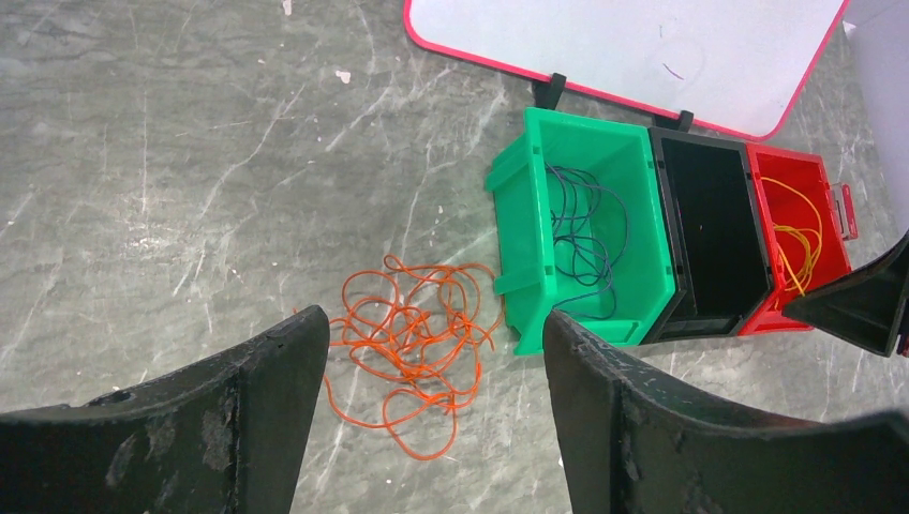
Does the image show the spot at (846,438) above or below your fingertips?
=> below
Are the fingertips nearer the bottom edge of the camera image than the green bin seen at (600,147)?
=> yes
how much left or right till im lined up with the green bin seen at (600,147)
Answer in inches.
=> right 5.1
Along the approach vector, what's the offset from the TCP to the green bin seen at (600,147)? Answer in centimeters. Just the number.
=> 24.5
